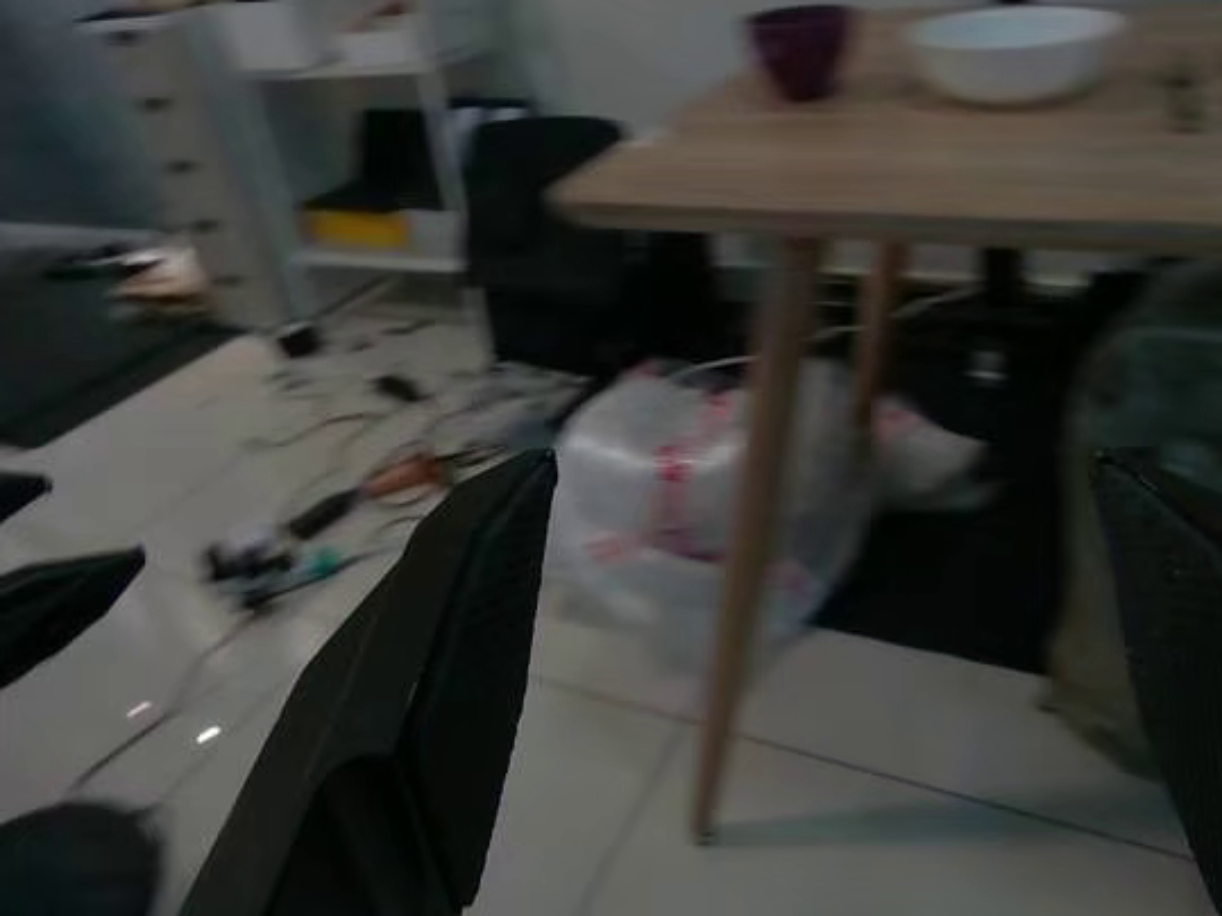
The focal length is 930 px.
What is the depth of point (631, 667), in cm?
111.7
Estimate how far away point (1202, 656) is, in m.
0.086
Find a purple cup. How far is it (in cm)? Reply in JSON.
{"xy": [799, 44], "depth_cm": 71.9}
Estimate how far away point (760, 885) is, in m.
0.863
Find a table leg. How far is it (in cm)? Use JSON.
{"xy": [783, 311], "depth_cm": 69.2}
